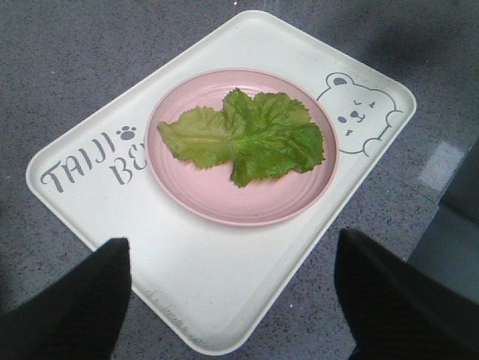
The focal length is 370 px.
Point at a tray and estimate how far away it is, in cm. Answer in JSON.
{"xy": [210, 277], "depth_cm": 32.6}
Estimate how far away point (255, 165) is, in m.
0.364
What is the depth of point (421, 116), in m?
0.448
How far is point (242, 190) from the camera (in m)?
0.378
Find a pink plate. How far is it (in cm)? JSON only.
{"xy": [206, 193], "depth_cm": 37.4}
